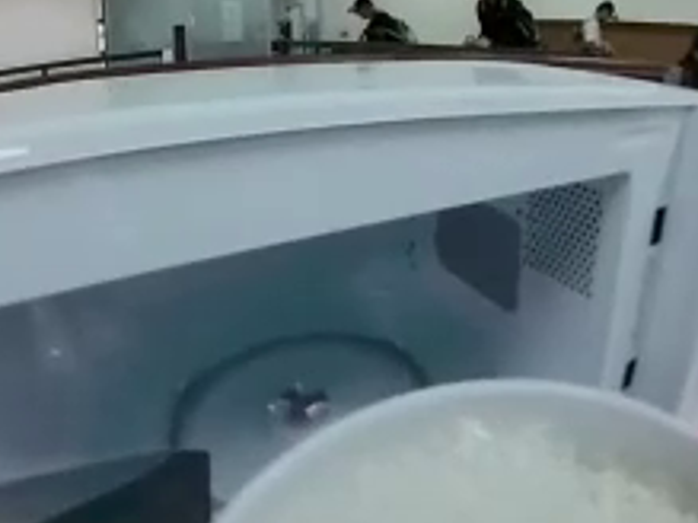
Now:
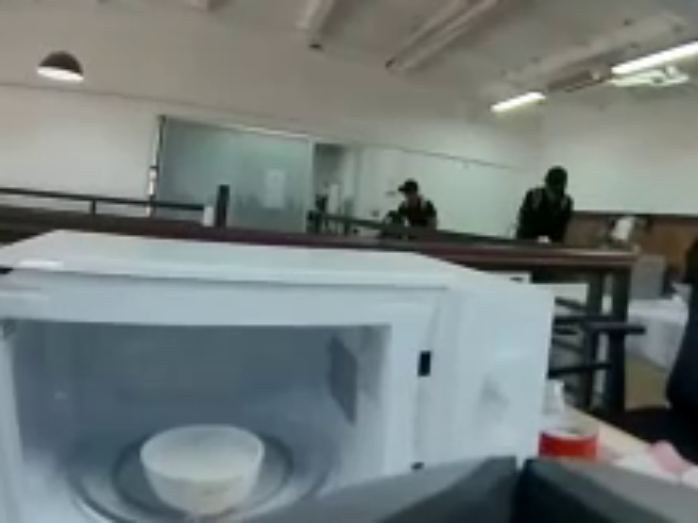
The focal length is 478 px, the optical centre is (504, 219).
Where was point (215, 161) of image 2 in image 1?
[164, 0]
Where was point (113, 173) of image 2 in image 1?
[58, 35]
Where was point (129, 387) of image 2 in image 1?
[152, 306]
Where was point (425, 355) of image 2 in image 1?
[661, 213]
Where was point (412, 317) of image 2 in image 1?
[653, 157]
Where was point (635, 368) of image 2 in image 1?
hidden
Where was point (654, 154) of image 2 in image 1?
out of view
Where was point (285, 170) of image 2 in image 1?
out of view
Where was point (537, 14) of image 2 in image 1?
out of view
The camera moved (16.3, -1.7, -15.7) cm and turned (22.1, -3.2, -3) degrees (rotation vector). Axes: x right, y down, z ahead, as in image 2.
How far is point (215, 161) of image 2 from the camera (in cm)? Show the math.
In image 1: (164, 0)
Lens distortion: too large to triangulate
Depth ≈ 484.9 cm
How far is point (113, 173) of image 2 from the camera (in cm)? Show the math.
In image 1: (58, 35)
Lens distortion: too large to triangulate
Depth ≈ 418.1 cm
